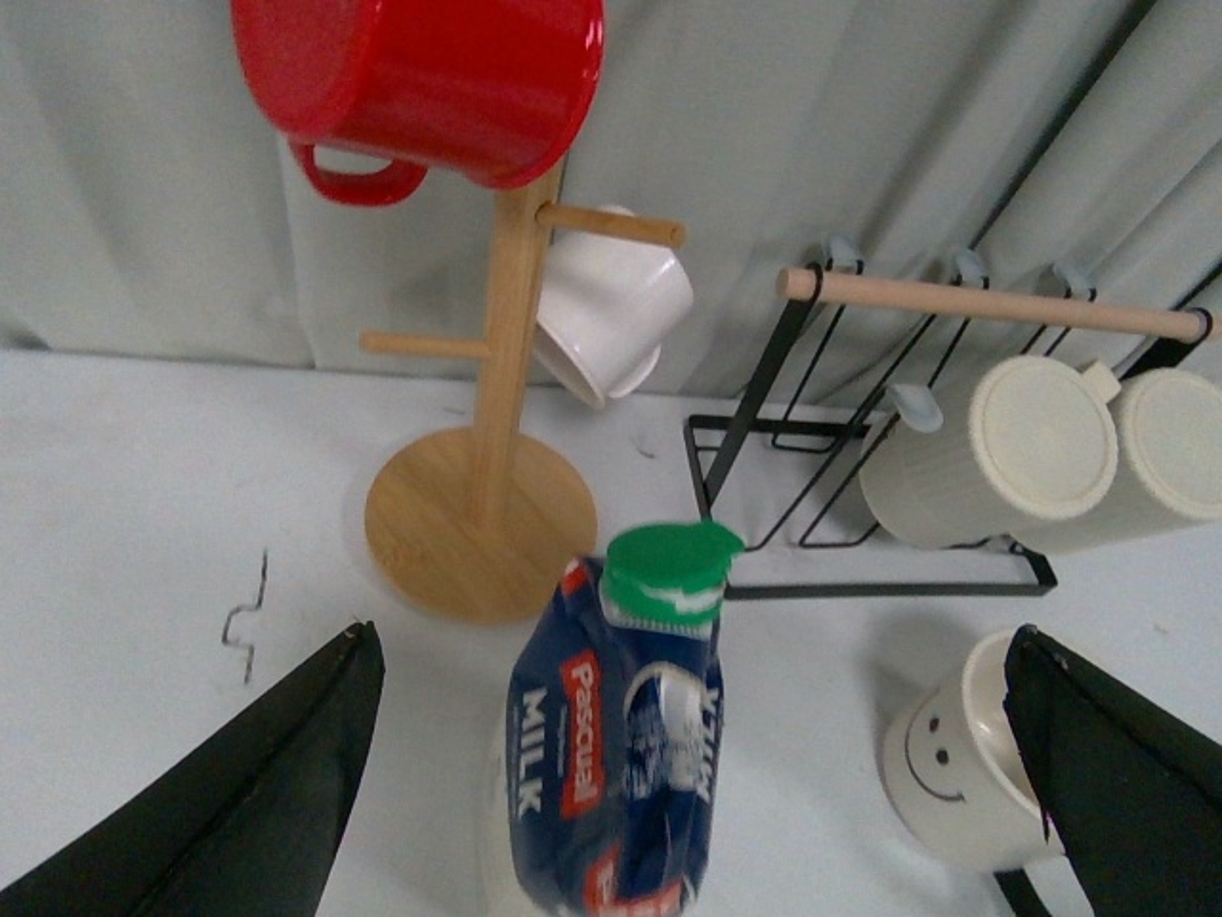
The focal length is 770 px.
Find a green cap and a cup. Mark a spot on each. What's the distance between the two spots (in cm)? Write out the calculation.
Green cap: at (669, 568), depth ≈ 18.3 cm
Cup: at (478, 86), depth ≈ 18.9 cm
Offset in the image plane ≈ 12.8 cm
Depth offset = 18.9 - 18.3 = 0.6 cm
Straight-line distance = √(offset in the image plane² + depth offset²) = √(12.8² + 0.6²) = 12.8 cm
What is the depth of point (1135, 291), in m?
0.450
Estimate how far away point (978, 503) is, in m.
0.338
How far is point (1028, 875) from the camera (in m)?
0.362
